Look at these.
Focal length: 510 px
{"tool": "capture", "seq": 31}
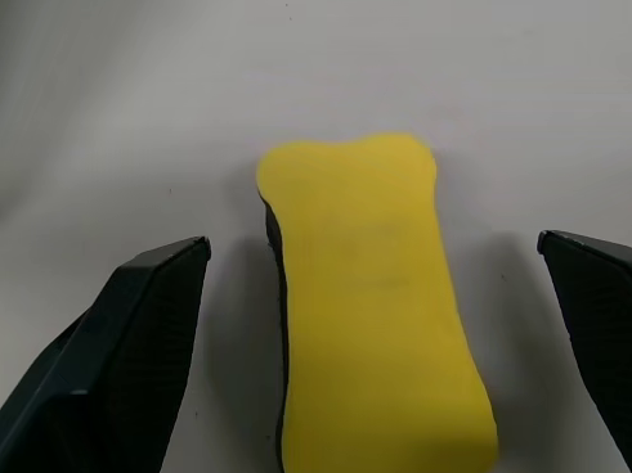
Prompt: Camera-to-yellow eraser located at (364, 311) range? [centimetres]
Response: Approximately 9.2 cm

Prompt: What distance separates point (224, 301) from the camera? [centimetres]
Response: Approximately 10.9 cm

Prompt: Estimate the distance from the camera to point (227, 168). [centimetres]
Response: Approximately 12.2 cm

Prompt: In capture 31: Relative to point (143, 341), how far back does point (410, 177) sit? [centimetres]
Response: Approximately 3.6 cm

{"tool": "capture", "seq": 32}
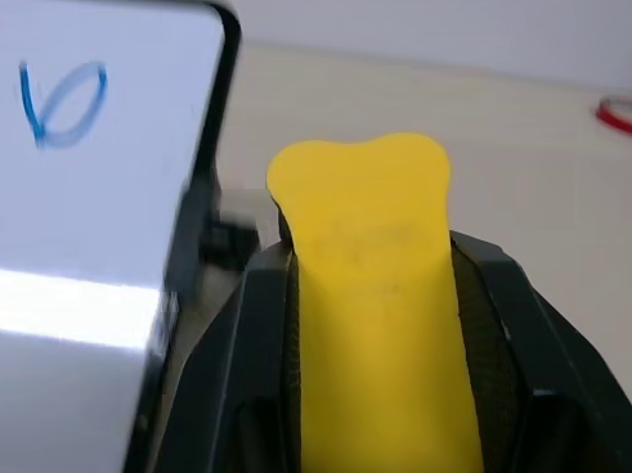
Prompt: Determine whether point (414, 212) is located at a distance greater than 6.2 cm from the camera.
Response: Yes

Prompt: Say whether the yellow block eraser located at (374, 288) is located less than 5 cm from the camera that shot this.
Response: No

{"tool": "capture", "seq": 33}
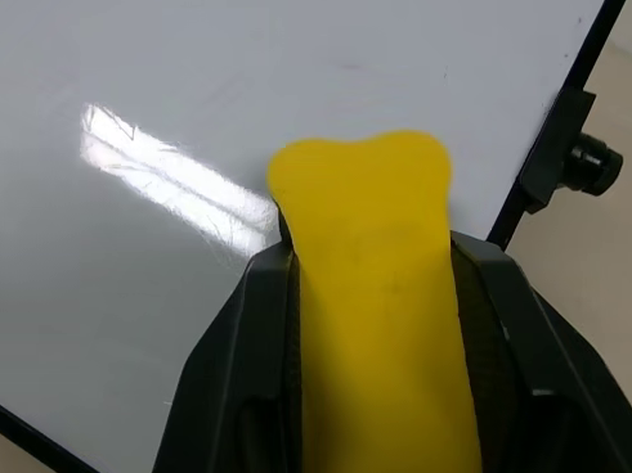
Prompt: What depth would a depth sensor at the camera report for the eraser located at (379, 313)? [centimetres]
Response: Approximately 8.8 cm

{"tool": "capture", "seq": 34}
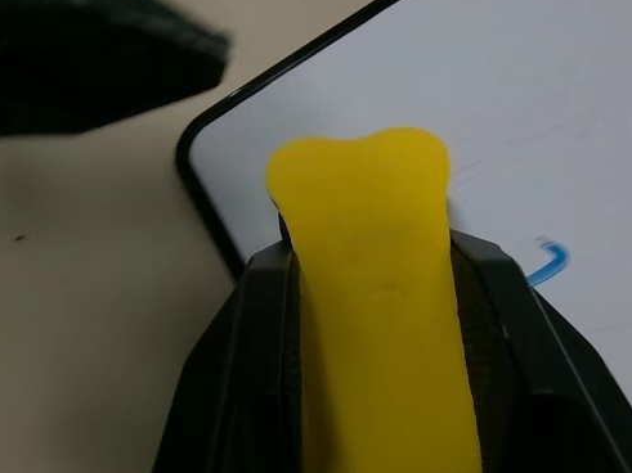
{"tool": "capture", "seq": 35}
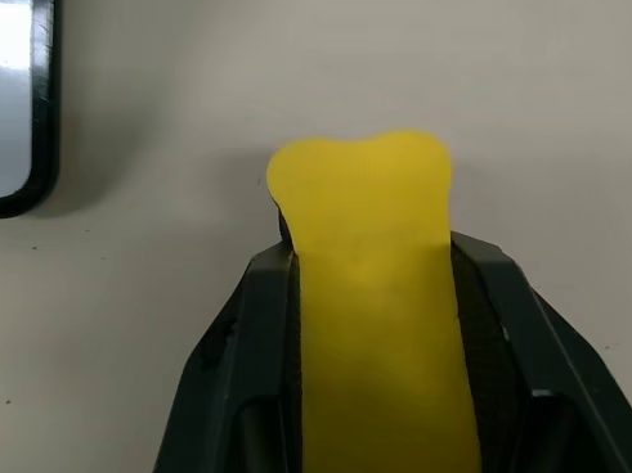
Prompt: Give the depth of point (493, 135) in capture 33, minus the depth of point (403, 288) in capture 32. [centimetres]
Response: 2.7 cm

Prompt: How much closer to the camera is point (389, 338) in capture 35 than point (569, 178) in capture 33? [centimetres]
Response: 3.2 cm

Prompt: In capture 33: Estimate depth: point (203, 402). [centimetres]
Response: Approximately 6.4 cm

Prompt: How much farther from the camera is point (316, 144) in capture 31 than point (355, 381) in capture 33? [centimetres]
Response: 2.3 cm

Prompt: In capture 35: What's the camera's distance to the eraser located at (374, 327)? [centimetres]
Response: Approximately 8.5 cm

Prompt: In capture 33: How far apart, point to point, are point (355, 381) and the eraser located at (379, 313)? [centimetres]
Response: Approximately 1.2 cm

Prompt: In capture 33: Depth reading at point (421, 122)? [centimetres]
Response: Approximately 11.6 cm

